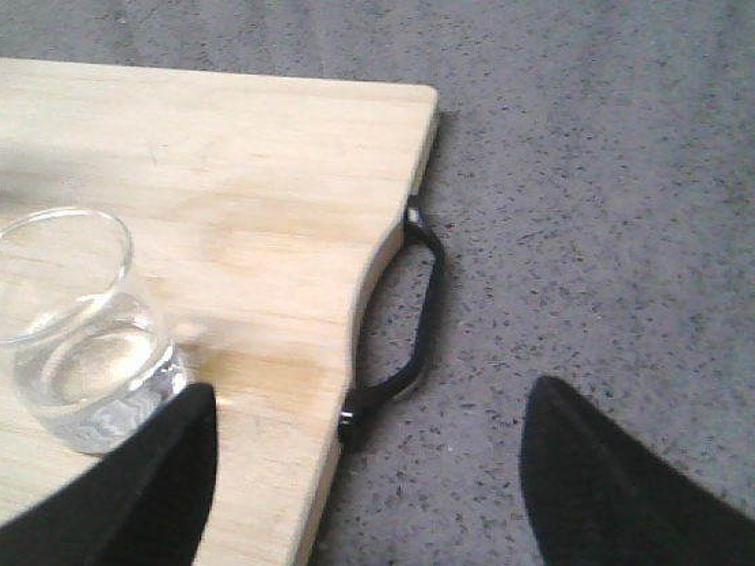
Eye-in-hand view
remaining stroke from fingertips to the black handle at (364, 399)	84 millimetres
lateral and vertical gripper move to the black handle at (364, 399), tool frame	left by 4 millimetres and down by 50 millimetres
